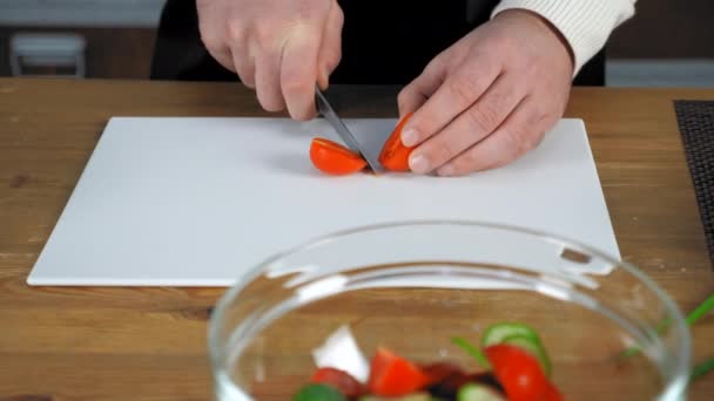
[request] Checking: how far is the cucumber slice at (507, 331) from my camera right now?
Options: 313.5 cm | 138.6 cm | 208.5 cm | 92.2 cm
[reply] 92.2 cm
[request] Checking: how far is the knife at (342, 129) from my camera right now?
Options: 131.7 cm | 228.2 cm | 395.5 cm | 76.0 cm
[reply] 131.7 cm
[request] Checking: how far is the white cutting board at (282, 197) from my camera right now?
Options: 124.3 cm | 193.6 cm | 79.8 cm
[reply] 124.3 cm
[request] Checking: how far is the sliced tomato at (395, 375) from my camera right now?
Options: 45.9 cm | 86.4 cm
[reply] 86.4 cm
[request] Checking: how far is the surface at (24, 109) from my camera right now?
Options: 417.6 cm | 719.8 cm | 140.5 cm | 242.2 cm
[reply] 140.5 cm
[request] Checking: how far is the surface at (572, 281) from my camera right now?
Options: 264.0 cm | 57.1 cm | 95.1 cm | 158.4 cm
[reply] 95.1 cm
